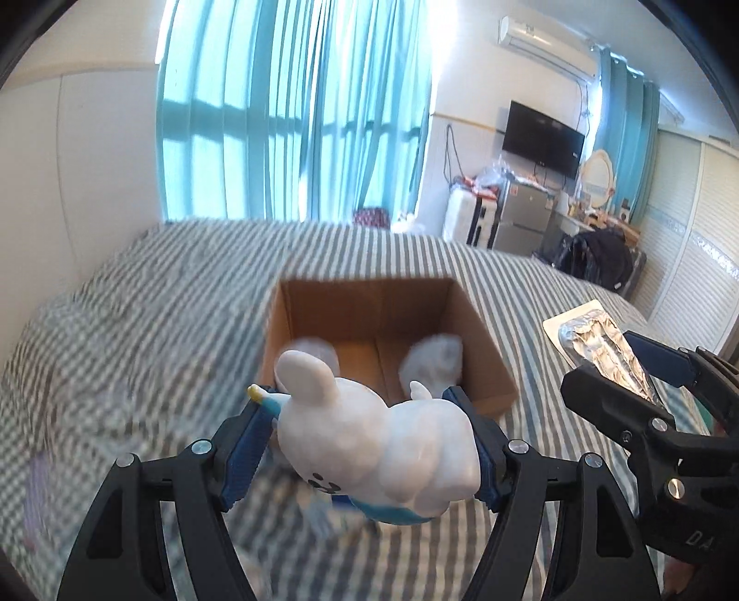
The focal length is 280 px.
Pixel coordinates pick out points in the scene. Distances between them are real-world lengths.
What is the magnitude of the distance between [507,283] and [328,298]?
15.15 inches

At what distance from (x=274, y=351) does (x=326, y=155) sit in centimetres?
217.4

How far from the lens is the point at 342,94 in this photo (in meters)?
1.686

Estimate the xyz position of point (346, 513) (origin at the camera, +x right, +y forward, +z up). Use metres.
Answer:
(-0.010, 0.201, -0.167)

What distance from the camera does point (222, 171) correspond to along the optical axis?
96.0cm

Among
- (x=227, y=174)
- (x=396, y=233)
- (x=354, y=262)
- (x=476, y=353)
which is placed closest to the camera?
(x=476, y=353)

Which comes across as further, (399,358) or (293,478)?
(399,358)

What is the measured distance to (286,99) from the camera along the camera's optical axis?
132.1 centimetres

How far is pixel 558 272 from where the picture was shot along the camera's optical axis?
593mm

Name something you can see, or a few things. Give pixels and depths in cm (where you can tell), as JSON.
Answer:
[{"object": "small fridge", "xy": [522, 217], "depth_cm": 164.3}, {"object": "dark backpack", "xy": [596, 259], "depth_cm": 100.1}, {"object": "white suitcase", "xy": [462, 217], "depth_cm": 170.7}, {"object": "bed", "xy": [139, 333], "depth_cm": 34.7}, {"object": "white rabbit figurine", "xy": [370, 444], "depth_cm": 6.9}, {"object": "pack", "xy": [605, 352]}]

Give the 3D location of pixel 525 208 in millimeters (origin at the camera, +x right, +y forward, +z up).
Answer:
(1143, 1601, 745)

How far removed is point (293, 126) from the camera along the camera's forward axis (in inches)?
62.26

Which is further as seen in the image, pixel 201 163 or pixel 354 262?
pixel 201 163

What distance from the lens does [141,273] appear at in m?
0.446

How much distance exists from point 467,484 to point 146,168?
34.24 inches

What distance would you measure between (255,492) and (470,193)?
190.2 centimetres

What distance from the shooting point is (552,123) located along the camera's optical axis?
55.60 inches

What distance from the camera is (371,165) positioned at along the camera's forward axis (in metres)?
2.051
